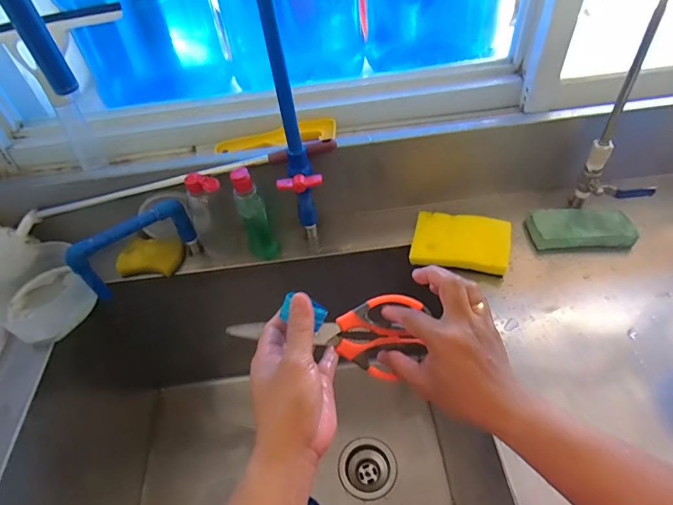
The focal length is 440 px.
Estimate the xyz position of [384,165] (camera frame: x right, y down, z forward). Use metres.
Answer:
(0.079, -0.145, 0.728)

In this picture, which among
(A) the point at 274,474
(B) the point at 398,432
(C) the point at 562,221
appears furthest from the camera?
(B) the point at 398,432

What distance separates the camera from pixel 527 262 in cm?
69.4

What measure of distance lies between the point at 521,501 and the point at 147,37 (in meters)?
1.131

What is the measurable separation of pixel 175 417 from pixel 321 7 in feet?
3.033

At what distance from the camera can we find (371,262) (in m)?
0.911

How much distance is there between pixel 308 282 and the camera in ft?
4.028

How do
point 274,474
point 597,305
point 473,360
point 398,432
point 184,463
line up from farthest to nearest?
point 184,463 → point 398,432 → point 597,305 → point 473,360 → point 274,474

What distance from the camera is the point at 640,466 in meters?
0.321

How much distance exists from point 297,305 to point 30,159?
663 millimetres

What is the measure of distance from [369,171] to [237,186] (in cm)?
22.6

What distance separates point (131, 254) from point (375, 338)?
482 mm

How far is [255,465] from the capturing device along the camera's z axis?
309 millimetres

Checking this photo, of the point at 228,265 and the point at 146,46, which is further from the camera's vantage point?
the point at 146,46

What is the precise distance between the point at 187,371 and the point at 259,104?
69.1 cm

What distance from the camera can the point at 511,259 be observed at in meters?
0.699

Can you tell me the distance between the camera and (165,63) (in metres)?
1.063

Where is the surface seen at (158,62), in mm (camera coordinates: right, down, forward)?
(-425, -455, 1046)

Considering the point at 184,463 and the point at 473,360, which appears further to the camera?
the point at 184,463

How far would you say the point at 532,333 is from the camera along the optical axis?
60.3 centimetres

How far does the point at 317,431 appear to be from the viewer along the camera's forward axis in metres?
0.341

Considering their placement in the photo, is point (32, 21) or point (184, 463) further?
point (184, 463)

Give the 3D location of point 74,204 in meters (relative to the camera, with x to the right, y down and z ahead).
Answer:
(-0.437, -0.079, 0.729)
